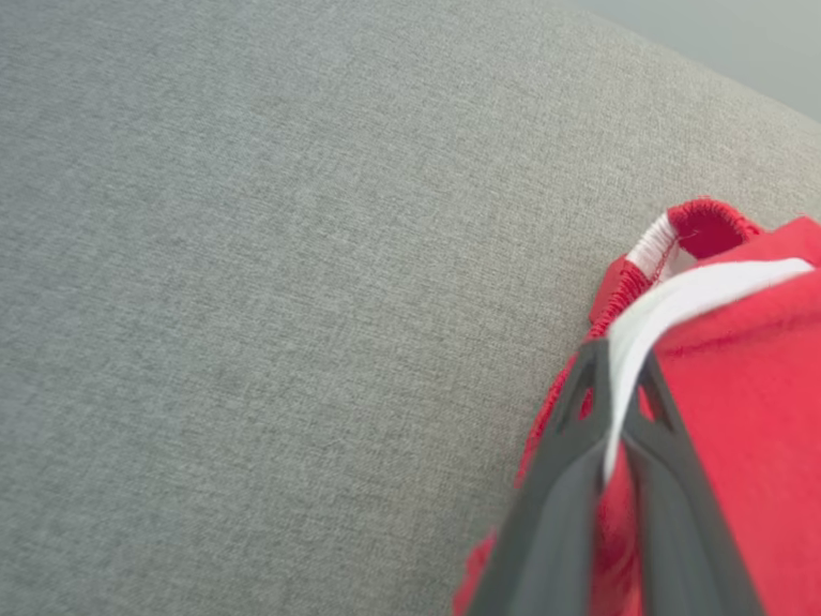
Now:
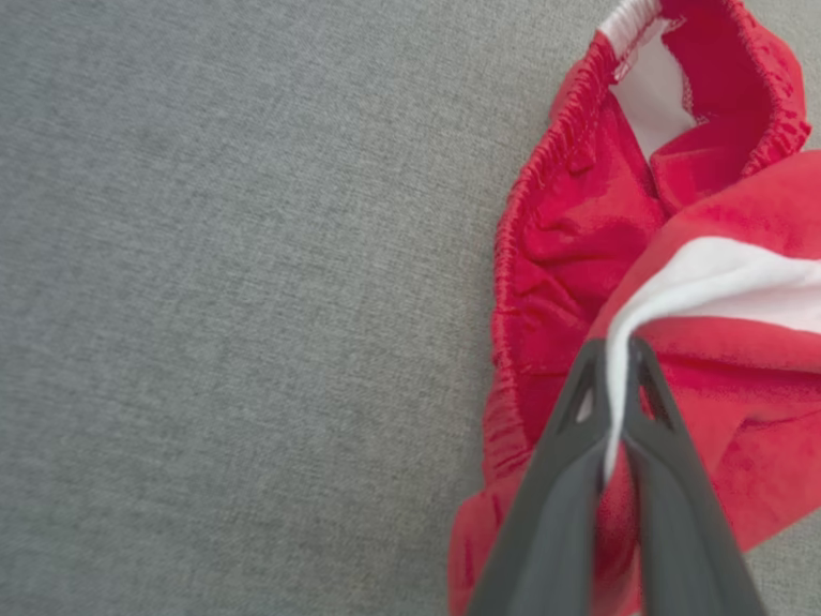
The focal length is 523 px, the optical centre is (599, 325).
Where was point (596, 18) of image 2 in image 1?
[624, 214]
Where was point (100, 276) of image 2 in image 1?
[176, 523]
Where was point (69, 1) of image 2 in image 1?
[153, 240]
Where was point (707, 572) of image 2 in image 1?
on the gripper
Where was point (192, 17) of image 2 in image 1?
[264, 250]
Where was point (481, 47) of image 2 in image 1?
[522, 253]
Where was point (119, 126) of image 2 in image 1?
[197, 367]
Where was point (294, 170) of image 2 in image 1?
[355, 398]
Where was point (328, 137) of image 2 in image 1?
[385, 361]
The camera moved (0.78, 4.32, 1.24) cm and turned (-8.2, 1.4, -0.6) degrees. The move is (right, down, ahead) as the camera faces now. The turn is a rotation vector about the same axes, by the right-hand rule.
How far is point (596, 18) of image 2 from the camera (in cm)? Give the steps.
Match in image 1: (624, 214)
Lens distortion: small
With the camera's turn undone = (624, 214) rotated by (8.2, -1.4, 0.6) degrees = (614, 133)
Shift in y = 133 - 18 = 115 px
Pixels from centre = 133 - 325 = -192 px
Depth = (focal length × move down - pixels from centre × move ahead) / shift = (523 × 4.32 - (-192) × 1.24) / 115 = (2259.36 - (-238.08)) / 115 = 2497.44 / 115 = 21.7 cm
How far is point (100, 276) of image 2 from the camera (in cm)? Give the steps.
Match in image 1: (176, 523)
Lens distortion: too large to triangulate
Depth ≈ 12.2 cm
